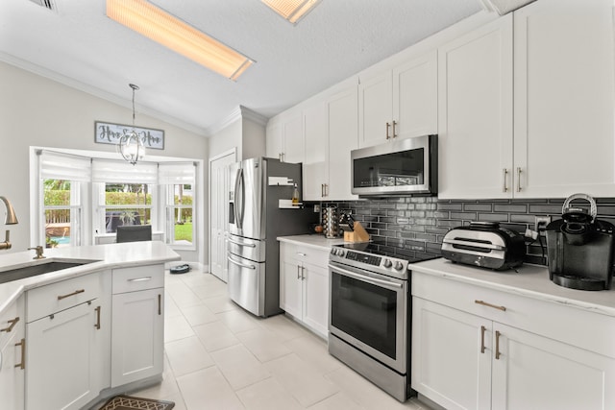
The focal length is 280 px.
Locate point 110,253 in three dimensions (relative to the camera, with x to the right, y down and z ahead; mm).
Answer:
(-1537, 383, 2162)

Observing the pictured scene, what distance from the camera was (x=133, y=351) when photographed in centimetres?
192

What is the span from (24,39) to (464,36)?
4396 mm

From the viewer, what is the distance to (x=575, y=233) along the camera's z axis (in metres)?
1.33

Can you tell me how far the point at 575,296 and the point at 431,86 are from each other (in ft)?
5.17

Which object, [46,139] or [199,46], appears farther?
[46,139]

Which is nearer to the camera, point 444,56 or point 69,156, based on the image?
point 444,56

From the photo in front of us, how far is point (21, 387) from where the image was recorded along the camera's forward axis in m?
1.36

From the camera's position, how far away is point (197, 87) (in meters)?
3.59

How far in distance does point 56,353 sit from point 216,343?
51.6 inches

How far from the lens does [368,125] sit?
259 cm

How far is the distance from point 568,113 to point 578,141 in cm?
16

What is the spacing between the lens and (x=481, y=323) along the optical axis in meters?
1.49

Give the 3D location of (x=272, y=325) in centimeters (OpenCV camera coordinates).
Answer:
(-38, 131, 300)

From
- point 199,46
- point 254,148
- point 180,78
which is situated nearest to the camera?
point 199,46

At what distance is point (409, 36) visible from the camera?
2162 millimetres

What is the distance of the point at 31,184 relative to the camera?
3.71 metres

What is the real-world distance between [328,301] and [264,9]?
2434mm

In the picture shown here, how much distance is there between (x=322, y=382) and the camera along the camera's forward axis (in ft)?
6.72

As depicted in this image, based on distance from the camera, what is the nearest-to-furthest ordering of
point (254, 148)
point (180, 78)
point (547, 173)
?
point (547, 173) → point (180, 78) → point (254, 148)

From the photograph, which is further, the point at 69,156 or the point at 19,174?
the point at 69,156

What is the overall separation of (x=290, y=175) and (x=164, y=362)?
2.23 m

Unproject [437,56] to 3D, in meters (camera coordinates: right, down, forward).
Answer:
(0.96, -1.10, 2.05)
